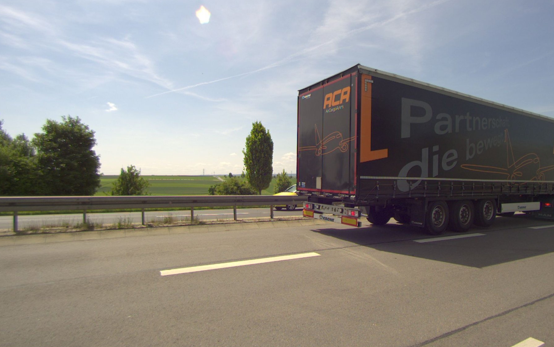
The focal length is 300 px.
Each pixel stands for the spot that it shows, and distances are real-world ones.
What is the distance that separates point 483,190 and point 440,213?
2.11m

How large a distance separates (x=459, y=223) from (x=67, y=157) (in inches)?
1430

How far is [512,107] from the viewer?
405 inches

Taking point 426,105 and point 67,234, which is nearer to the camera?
point 67,234

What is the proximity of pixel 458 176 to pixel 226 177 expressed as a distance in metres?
40.2

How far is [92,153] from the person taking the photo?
117ft

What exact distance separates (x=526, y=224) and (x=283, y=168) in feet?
133

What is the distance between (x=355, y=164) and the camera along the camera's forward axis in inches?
271

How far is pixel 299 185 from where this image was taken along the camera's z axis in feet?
29.0

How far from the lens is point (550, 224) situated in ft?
34.3

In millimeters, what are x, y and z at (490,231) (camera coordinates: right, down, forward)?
(6272, 1635, 8734)

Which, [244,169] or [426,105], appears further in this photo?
[244,169]

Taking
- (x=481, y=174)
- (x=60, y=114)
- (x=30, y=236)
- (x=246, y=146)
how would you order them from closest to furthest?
1. (x=30, y=236)
2. (x=481, y=174)
3. (x=246, y=146)
4. (x=60, y=114)

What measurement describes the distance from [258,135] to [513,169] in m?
20.4

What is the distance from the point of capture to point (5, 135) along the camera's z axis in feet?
114

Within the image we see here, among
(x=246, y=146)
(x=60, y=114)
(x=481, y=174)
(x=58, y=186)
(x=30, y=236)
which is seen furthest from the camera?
(x=60, y=114)

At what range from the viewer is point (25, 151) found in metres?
31.4

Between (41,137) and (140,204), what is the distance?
33855 millimetres

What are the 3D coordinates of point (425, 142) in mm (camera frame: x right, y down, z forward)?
(4008, -791, 8103)

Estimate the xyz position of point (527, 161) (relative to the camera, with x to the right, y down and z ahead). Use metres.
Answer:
(9.20, -0.42, 10.91)

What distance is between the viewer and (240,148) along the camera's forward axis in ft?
94.8

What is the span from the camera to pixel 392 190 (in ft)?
24.4

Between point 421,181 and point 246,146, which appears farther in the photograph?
point 246,146
